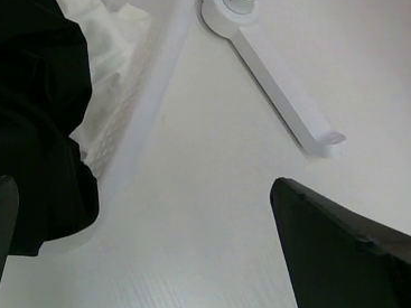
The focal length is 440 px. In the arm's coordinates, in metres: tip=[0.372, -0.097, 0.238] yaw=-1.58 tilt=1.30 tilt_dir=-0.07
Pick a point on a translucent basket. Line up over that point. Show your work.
Translucent basket: at (163, 7)
Spot straight below the gripper: (88, 272)
Gap right in the picture ≈ 0.040 m
Gap up in the picture ≈ 0.206 m
Picture right, in the arm's axes = (cos(yaw), sin(yaw)) = (cos(-1.58), sin(-1.58)) = (-0.009, -1.000)
Picture up, in the arm's axes = (-sin(yaw), cos(yaw)) = (1.000, -0.009)
Move = gap right × picture right + gap up × picture up = 0.040 × (-0.009, -1.000) + 0.206 × (1.000, -0.009) = (0.206, -0.042) m
New position = tip + move = (0.372, -0.097) + (0.206, -0.042) = (0.578, -0.139) m
Length of the move = √(0.206² + (-0.042)²) = 0.210 m
Lined up before the move (within 0.02 m)? 0.210 ≥ 0.02, so no
